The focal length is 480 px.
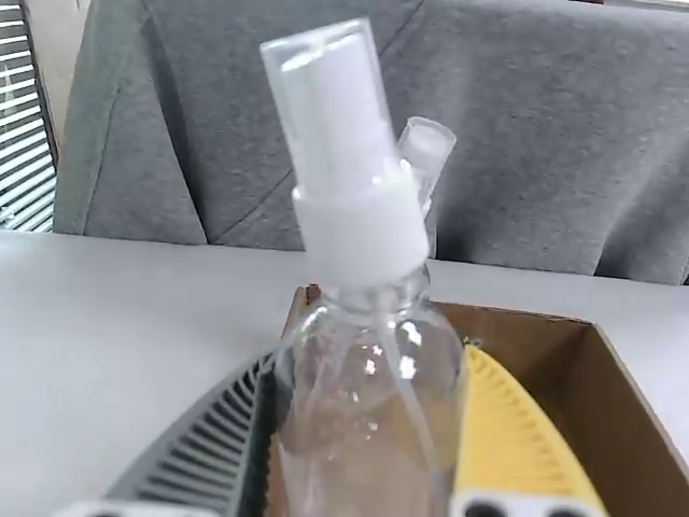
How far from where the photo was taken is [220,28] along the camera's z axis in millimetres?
280

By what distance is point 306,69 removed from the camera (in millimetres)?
71

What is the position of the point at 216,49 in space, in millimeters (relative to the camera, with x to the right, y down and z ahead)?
(-76, -125, 288)

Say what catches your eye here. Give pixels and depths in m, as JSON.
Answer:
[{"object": "bottle", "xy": [366, 409], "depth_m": 0.094}]

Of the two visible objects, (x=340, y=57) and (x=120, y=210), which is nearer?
(x=340, y=57)

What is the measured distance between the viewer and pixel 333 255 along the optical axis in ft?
0.280

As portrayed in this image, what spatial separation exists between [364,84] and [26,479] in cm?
22.7

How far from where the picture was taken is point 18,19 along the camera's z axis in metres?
0.629

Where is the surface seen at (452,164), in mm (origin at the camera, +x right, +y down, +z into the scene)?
(71, -64, 323)

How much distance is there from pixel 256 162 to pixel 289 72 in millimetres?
266

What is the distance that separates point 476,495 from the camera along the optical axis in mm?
73

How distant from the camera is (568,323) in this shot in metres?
0.248

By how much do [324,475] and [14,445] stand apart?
0.192 m

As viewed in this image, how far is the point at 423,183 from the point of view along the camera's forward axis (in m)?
0.173

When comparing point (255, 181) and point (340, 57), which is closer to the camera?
point (340, 57)

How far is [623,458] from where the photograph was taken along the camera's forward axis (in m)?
0.202

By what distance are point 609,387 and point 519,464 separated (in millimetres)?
169

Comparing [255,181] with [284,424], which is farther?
[255,181]
